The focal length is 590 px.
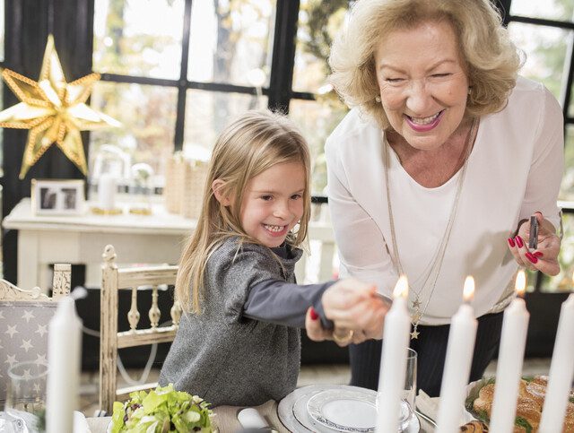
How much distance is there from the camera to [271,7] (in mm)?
2818

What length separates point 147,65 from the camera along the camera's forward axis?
2.73 meters

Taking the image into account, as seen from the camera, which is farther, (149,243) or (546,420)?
(149,243)

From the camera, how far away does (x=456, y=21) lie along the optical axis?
1.32 m

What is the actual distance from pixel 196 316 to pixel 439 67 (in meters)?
0.80

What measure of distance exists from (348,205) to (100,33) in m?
1.69

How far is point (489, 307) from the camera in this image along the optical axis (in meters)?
1.61

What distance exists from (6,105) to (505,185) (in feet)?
6.92

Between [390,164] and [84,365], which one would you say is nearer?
[390,164]

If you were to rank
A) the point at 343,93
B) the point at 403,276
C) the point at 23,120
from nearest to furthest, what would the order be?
the point at 403,276 < the point at 343,93 < the point at 23,120

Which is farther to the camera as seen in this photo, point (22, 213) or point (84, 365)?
point (84, 365)

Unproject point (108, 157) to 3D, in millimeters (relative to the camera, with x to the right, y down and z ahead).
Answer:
(-818, -270, 2686)

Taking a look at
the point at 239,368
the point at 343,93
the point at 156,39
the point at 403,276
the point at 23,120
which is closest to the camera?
the point at 403,276

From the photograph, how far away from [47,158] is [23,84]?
398 mm

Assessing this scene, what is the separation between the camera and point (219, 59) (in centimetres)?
282

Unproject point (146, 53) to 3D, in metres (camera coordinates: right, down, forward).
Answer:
(-0.65, -0.75, 2.71)

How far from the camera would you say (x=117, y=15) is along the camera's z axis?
2.67m

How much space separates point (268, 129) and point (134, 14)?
1613 mm

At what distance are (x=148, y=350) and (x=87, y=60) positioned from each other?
4.75ft

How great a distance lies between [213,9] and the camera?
109 inches

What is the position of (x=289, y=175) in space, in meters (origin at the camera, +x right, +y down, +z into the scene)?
(0.01, -0.10, 1.37)

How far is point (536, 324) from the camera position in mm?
3570

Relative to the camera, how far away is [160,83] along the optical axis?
2746mm
